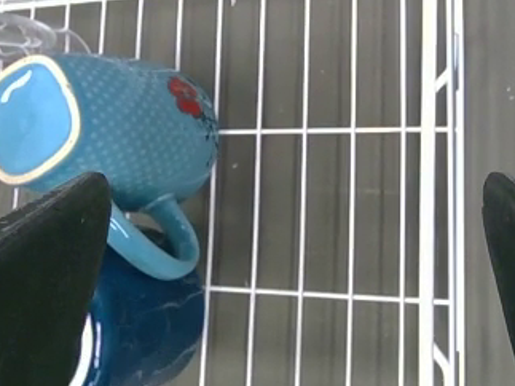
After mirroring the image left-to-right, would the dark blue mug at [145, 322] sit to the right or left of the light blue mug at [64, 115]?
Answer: left
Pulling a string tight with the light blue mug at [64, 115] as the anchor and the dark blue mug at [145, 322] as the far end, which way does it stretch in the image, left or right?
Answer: right
